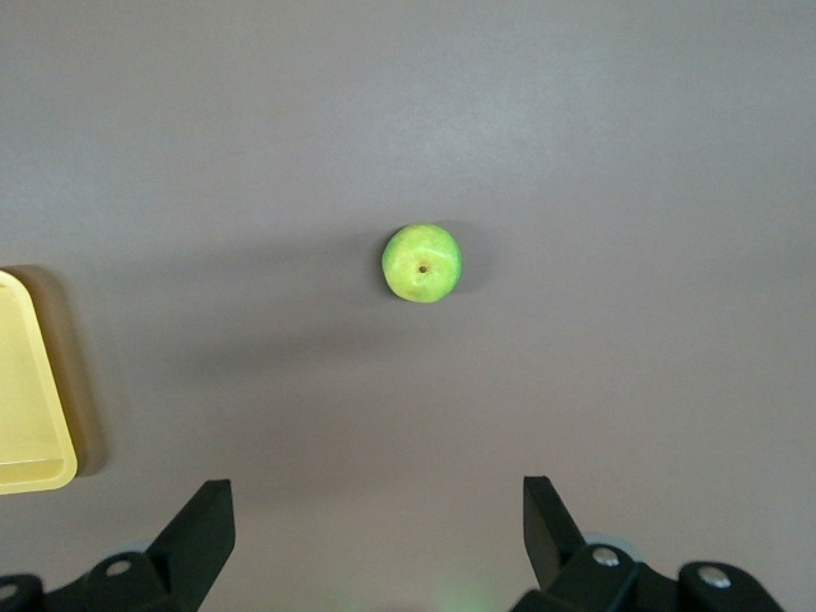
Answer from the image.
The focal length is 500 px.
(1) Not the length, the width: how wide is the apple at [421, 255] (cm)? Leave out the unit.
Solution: 7.8
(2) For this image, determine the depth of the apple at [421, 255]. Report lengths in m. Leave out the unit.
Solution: 0.482
